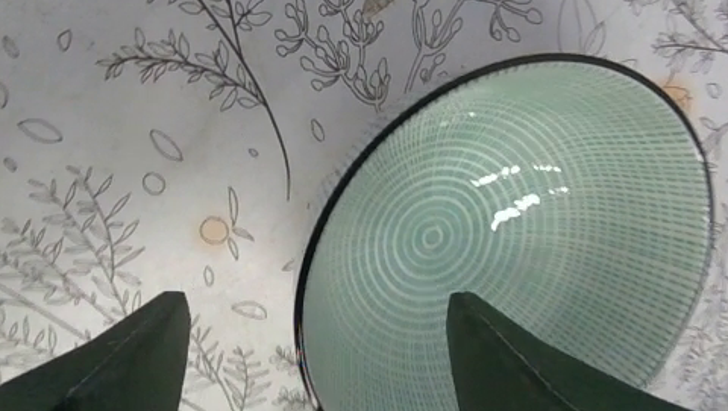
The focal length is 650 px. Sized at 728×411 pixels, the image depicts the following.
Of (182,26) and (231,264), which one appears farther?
(231,264)

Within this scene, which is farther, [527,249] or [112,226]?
[527,249]

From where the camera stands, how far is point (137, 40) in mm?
165

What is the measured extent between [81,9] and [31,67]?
19 millimetres

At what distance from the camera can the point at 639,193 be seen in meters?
0.172

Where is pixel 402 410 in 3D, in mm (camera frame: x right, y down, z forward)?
(10, 56, 177)

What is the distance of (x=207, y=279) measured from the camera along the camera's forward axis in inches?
7.60

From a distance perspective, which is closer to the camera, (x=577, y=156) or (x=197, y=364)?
(x=577, y=156)

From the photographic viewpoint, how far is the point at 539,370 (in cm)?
9.5

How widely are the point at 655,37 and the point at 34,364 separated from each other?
219 millimetres

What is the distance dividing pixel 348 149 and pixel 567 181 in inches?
2.48

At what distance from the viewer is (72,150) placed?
0.168 m

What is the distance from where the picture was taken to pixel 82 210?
0.174 m

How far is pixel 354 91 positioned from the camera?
189mm

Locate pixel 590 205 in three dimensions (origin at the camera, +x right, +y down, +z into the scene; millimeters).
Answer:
(62, 0, 183)

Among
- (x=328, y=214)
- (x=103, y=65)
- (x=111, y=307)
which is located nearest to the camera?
(x=328, y=214)

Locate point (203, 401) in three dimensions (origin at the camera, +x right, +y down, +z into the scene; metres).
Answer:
(-0.052, 0.063, 0.206)

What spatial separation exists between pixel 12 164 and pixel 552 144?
0.142m

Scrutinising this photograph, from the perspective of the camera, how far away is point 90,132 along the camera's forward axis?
0.168 metres

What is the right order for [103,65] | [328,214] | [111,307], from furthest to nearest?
[111,307] → [103,65] → [328,214]

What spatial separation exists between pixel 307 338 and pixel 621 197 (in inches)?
3.60

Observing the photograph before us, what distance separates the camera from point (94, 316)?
0.185 meters

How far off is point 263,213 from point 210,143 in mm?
26
